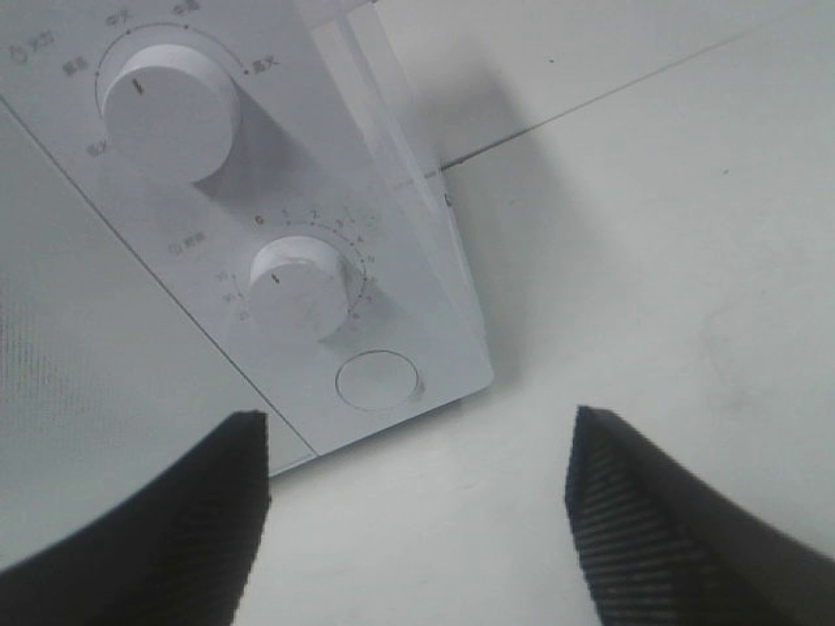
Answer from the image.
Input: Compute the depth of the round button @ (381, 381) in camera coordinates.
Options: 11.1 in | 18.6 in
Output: 11.1 in
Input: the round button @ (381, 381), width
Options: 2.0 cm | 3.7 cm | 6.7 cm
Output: 3.7 cm
